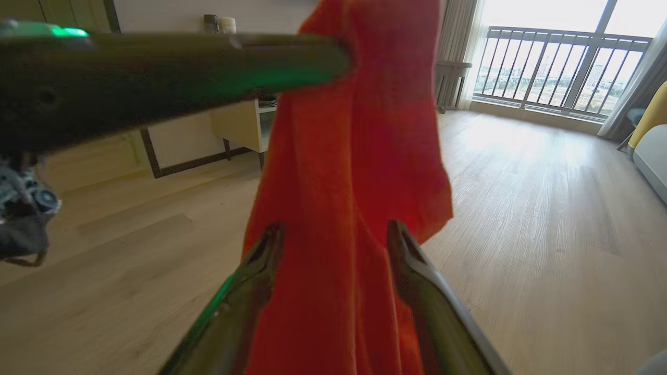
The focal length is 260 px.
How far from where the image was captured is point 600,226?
3.570 feet

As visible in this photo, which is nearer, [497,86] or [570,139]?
[570,139]

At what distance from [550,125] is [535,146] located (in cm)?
108.8

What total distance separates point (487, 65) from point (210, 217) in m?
3.727

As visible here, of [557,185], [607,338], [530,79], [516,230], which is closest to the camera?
[607,338]

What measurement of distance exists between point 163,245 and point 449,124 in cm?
257.2

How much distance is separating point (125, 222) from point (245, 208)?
44.6 centimetres

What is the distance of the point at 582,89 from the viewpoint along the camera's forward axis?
9.135ft

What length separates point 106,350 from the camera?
555mm

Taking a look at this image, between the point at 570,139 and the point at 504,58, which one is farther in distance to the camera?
the point at 504,58

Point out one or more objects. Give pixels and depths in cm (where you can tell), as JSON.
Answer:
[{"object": "low cabinet", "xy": [240, 125], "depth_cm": 130.2}, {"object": "red garment", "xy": [354, 155]}]

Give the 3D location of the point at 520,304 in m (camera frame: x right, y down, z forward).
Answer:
(0.534, 0.336, 0.715)

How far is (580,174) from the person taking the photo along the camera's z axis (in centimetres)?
160.1

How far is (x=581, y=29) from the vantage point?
268.7 cm

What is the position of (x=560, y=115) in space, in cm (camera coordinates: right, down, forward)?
(250.7, -77.9, 275.5)

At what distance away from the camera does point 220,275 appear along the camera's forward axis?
2.493ft

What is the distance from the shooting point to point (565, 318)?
0.678 metres

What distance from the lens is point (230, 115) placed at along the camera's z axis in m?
1.322
